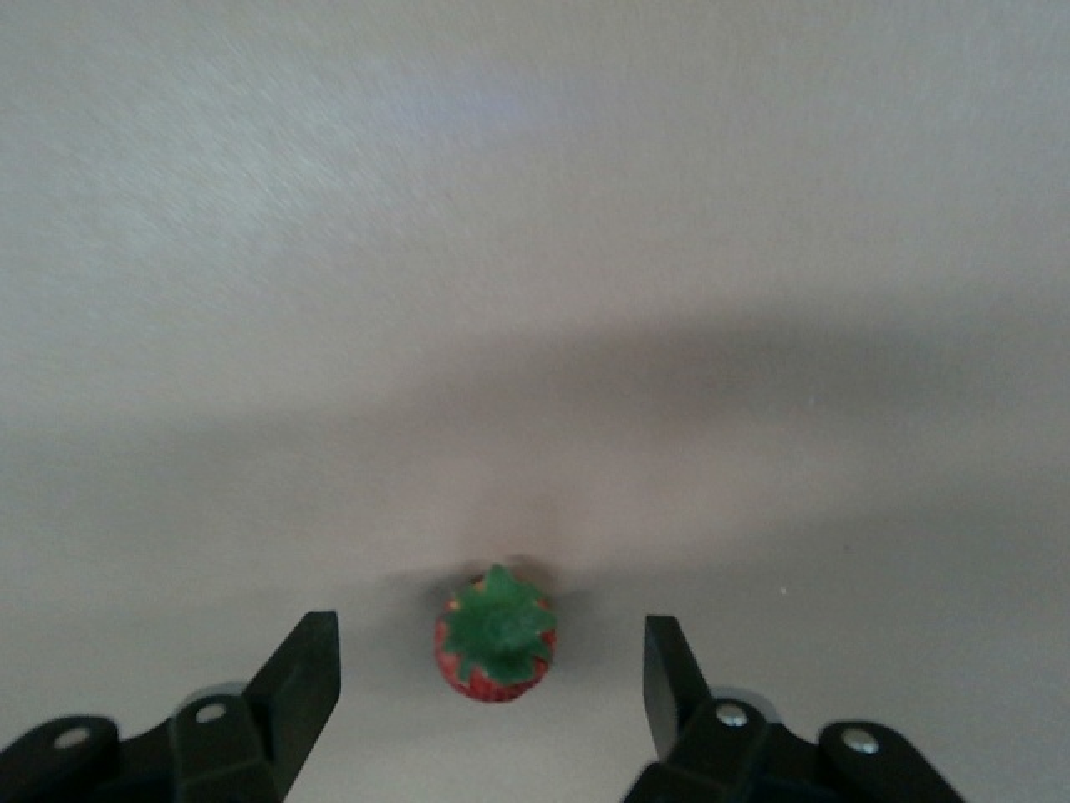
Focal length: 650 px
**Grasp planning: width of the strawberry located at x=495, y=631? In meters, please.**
0.031 meters

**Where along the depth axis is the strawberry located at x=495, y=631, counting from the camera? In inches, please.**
6.1 inches

